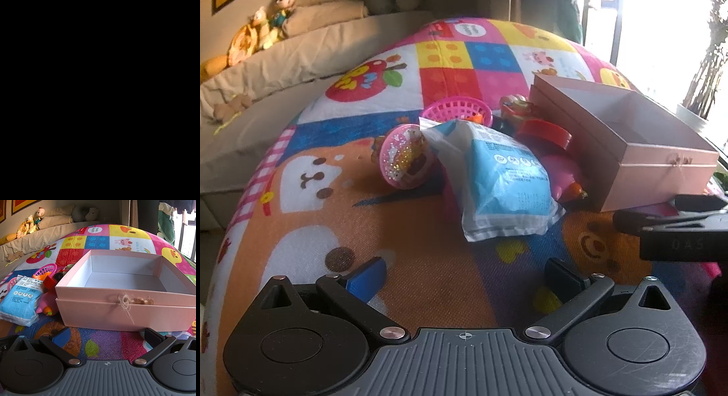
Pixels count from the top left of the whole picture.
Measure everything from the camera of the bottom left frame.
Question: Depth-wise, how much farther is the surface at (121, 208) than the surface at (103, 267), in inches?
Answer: 16.0

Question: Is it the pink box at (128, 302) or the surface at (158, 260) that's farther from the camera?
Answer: surface at (158, 260)

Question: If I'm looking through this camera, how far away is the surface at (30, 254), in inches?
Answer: 43.6

